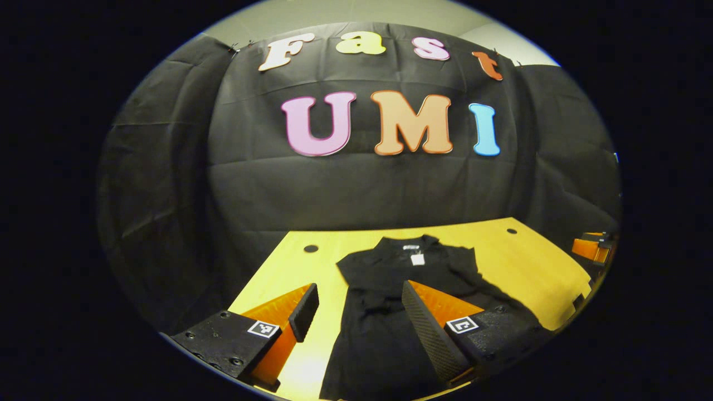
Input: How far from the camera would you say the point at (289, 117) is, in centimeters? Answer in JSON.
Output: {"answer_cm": 62.2}
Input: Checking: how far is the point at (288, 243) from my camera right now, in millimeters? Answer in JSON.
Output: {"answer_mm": 650}
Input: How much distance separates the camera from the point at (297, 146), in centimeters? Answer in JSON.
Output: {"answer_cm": 66.0}
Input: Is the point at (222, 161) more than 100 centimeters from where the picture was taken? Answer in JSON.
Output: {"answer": false}
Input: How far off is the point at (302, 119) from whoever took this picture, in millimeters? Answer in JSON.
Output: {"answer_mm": 626}
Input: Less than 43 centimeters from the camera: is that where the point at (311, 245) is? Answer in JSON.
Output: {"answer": false}
